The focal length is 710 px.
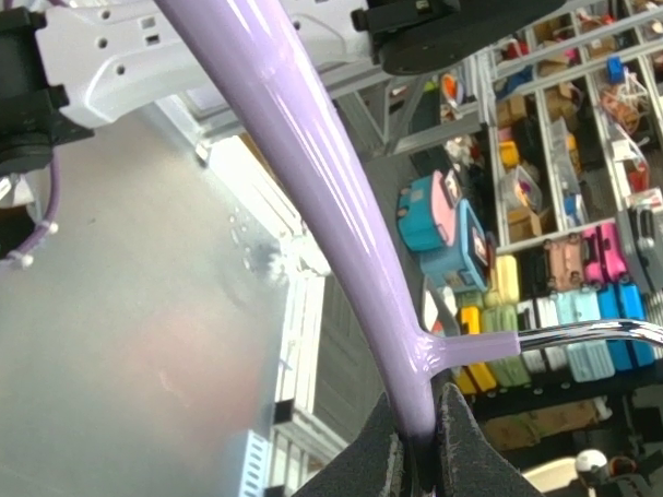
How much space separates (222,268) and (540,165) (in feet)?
14.671

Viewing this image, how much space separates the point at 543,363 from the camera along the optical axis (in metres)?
3.994

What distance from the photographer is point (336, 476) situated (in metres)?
0.091

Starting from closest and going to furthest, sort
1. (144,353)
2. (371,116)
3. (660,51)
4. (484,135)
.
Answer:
(144,353) < (371,116) < (660,51) < (484,135)

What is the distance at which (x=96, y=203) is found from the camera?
0.694 meters

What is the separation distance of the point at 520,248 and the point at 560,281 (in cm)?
36.6

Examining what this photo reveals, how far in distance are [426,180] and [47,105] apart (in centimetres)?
380.1

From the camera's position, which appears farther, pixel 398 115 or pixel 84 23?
pixel 398 115

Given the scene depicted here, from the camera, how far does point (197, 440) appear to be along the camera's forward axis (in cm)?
71.8

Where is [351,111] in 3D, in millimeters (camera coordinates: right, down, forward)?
(96, -591, 3168)

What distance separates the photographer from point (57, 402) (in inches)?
22.99

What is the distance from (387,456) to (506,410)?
4.276 metres

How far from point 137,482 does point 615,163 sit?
4.407 meters

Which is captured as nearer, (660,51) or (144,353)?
(144,353)

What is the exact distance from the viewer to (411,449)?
100 millimetres

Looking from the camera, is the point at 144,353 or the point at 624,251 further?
the point at 624,251

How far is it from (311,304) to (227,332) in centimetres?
22.0

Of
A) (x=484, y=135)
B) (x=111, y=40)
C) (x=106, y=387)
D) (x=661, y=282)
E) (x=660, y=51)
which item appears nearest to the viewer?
(x=111, y=40)

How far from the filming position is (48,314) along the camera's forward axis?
606 mm

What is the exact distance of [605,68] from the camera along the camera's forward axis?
4.938 metres

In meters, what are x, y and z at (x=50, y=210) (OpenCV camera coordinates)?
(-0.232, -0.030, 0.633)

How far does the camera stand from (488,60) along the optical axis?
3087mm

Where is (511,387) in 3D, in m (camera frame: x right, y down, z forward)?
(1.101, 0.847, 4.187)
